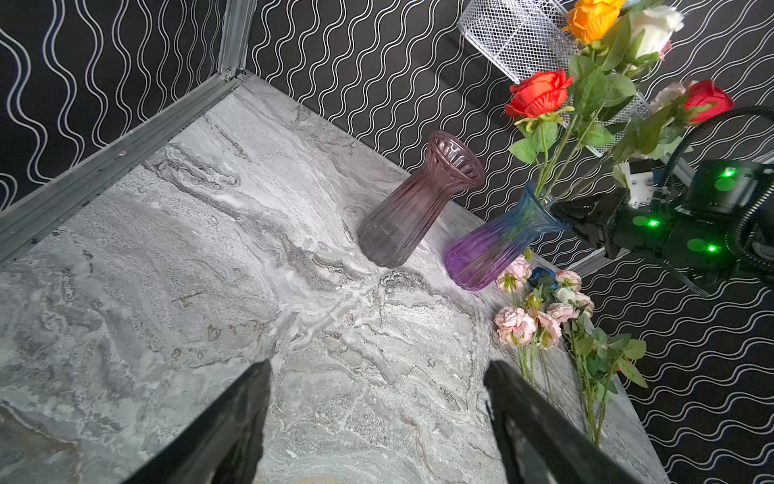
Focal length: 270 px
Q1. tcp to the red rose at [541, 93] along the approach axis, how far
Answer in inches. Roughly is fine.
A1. 14

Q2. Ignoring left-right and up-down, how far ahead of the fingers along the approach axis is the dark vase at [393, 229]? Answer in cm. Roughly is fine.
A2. 32

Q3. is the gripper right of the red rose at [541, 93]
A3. No.

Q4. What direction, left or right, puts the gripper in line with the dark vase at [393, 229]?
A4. right

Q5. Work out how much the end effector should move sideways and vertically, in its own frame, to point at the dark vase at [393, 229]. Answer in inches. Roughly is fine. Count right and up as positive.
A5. [1, -4]

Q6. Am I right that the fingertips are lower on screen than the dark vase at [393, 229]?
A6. Yes.

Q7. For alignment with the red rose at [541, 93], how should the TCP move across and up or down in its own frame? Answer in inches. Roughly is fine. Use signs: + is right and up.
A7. [9, 3]

